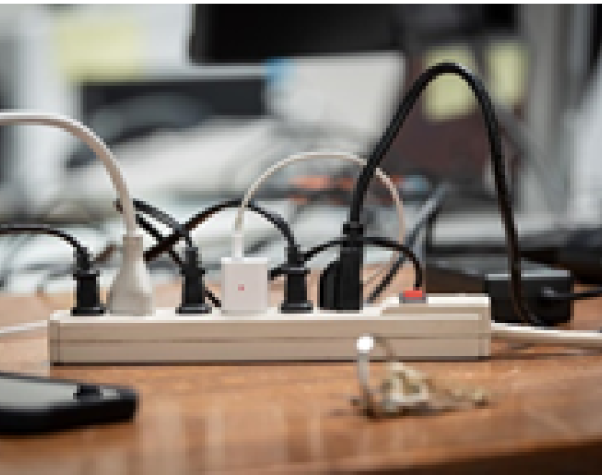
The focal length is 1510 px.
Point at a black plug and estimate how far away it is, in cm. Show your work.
Pixel: (344, 274)
Edge pixels: (336, 310), (357, 222)
Size in pixels = √((357 − 336)² + (310 − 222)²) = 90 px
Physical size ≈ 5.9 cm
Distance = focal length × physical size / size in pixels = 1510 × 5.9 / 90 = 99.0 cm
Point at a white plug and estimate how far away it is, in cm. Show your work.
Pixel: (132, 282)
Edge pixels: (130, 315), (134, 235)
Size in pixels = √((134 − 130)² + (315 − 235)²) = 80 px
Physical size ≈ 5.2 cm
Distance = focal length × physical size / size in pixels = 1510 × 5.2 / 80 = 98.2 cm
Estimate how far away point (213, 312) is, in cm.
98.1
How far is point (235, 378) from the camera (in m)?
0.920
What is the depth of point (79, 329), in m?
0.954
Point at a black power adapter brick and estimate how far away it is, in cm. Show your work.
Pixel: (499, 284)
Edge pixels: (425, 267), (570, 302)
Size in pixels = √((570 − 425)² + (302 − 267)²) = 149 px
Physical size ≈ 11.0 cm
Distance = focal length × physical size / size in pixels = 1510 × 11.0 / 149 = 111.5 cm
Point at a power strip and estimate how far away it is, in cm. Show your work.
Pixel: (275, 334)
Edge pixels: (49, 341), (488, 327)
Size in pixels = √((488 − 49)² + (341 − 327)²) = 439 px
Physical size ≈ 27.9 cm
Distance = focal length × physical size / size in pixels = 1510 × 27.9 / 439 = 96.0 cm
